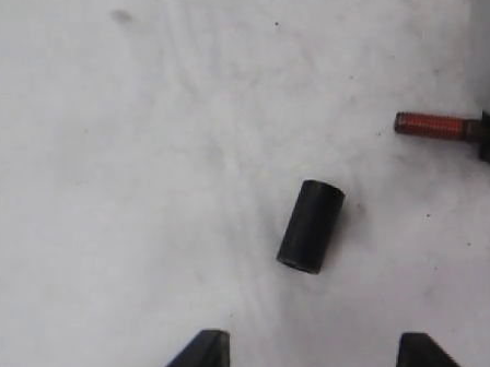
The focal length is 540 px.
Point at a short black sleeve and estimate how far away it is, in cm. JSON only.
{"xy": [313, 226], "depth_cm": 20.3}
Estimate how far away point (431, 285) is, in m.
0.22
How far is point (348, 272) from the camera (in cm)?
21.6
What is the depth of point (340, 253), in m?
0.22
